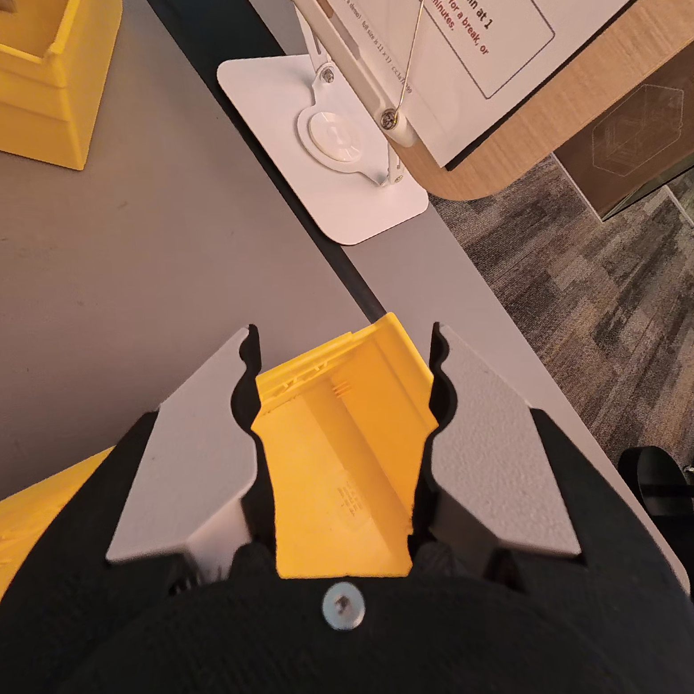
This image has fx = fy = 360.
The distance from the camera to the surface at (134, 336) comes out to 257 mm.
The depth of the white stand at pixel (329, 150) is 383 mm.
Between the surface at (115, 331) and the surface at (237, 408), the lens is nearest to the surface at (237, 408).
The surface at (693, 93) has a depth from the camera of 1719 mm.
